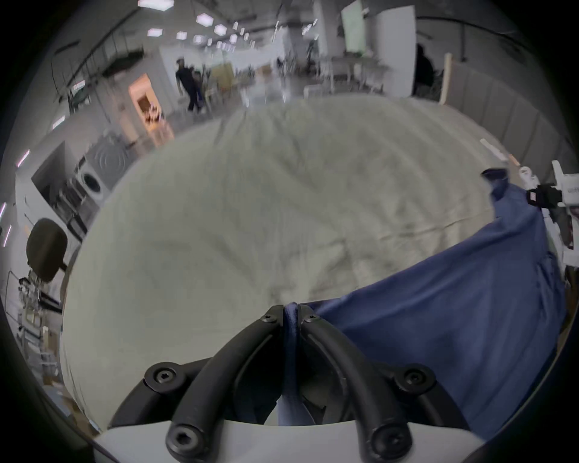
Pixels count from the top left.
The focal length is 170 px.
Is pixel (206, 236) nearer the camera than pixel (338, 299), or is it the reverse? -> pixel (338, 299)
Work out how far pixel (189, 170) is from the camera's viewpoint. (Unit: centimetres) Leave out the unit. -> 31.6
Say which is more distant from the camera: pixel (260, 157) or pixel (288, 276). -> pixel (260, 157)
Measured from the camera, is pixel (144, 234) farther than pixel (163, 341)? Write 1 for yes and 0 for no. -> 1
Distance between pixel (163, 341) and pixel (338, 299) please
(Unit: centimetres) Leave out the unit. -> 20.5
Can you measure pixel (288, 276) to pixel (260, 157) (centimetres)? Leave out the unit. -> 22.8
